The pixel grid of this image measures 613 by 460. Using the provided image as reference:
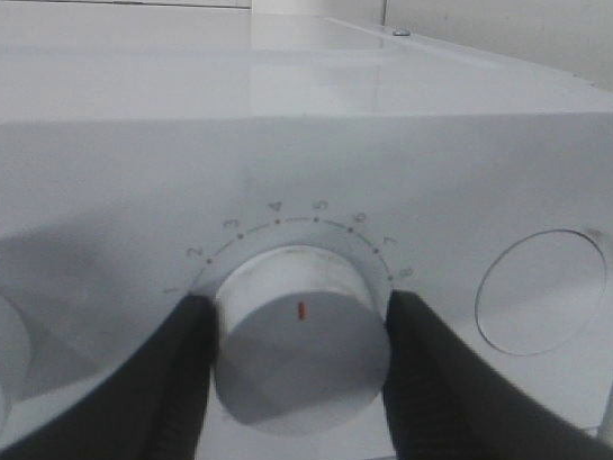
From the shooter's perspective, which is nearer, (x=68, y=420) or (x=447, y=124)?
(x=68, y=420)

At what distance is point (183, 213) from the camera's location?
0.103m

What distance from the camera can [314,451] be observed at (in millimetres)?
136

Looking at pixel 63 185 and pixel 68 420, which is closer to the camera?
pixel 68 420

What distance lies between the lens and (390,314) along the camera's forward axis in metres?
0.113

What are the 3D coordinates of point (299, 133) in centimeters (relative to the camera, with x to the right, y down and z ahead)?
(-0.1, -1.8, 10.2)

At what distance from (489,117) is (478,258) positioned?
0.030m

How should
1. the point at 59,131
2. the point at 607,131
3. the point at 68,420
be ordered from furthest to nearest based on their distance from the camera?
1. the point at 607,131
2. the point at 59,131
3. the point at 68,420

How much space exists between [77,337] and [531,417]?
7.9cm

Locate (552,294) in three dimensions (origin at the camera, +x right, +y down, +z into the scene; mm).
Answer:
(56, 14, 132)

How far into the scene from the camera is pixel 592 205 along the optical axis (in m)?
0.125

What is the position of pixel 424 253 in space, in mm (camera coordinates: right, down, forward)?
(25, 5, 118)

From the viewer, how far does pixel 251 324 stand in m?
0.099

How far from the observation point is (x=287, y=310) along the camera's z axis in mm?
99

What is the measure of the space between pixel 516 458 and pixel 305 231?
0.055 meters

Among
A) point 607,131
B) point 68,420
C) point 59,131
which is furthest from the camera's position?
point 607,131

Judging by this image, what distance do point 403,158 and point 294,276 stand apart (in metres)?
0.031

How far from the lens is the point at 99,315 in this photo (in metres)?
0.107

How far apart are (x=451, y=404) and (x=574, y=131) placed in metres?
0.066

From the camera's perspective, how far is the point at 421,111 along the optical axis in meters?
0.108

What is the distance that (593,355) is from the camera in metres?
0.145

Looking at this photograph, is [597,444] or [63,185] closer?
[597,444]

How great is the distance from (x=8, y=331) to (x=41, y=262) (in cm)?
1.3
